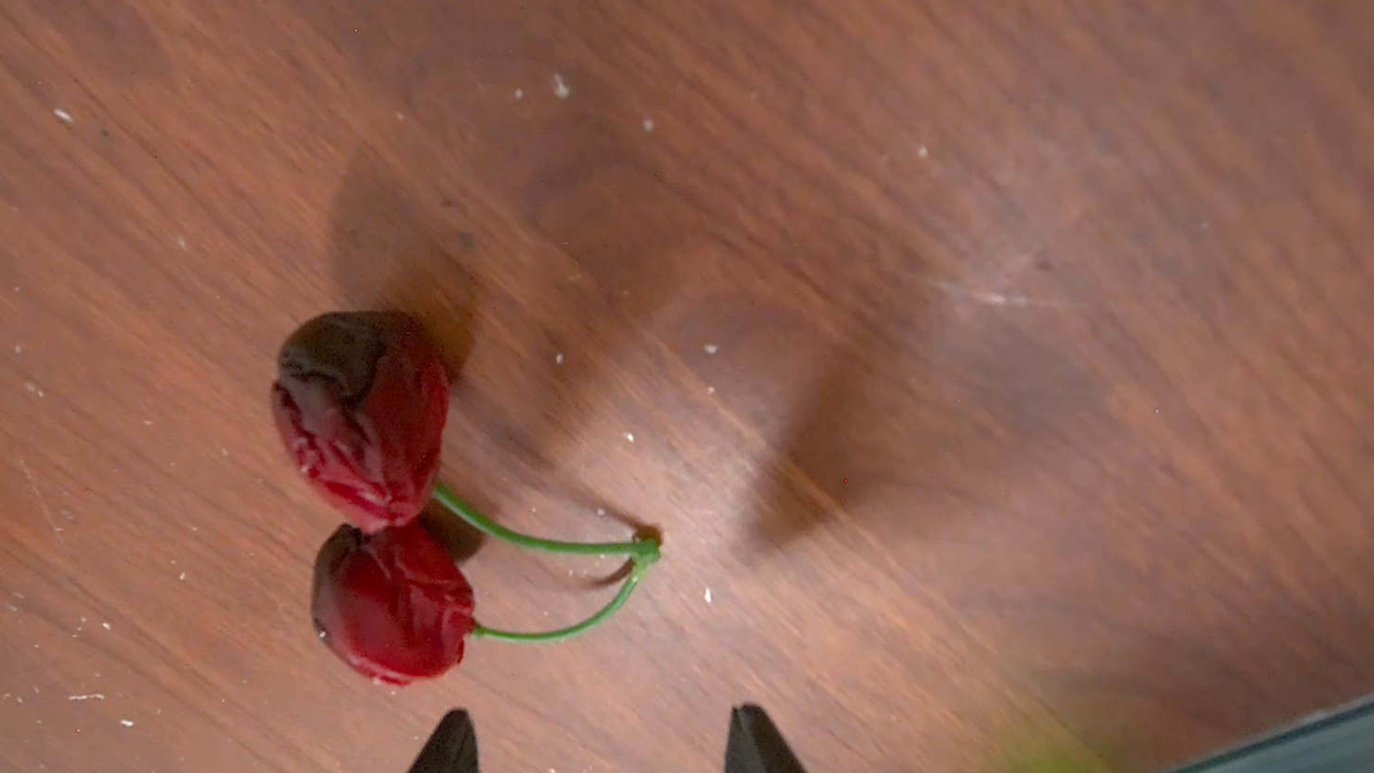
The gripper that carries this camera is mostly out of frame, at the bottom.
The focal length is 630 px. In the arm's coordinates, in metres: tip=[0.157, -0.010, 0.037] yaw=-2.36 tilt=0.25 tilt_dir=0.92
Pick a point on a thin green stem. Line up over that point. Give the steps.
Thin green stem: pixel (468, 513)
Going straight down, the gripper lands at: (640, 583)
Error right in the picture ≈ -0.035 m
Error up in the picture ≈ 0.009 m
Picture right, in the arm's axes = (cos(yaw), sin(yaw)) = (cos(-2.36), sin(-2.36)) = (-0.710, -0.704)
Picture up, in the arm's axes = (-sin(yaw), cos(yaw)) = (0.704, -0.710)
Move = error right × picture right + error up × picture up = -0.035 × (-0.710, -0.704) + 0.009 × (0.704, -0.710) = (0.031, 0.018) m
Target = tip + move = (0.157, -0.010) + (0.031, 0.018) = (0.188, 0.008) m
Length of the move = √(0.031² + 0.018²) = 0.036 m
Lined up before the move (within 0.02 m)? 0.036 ≥ 0.02, so no
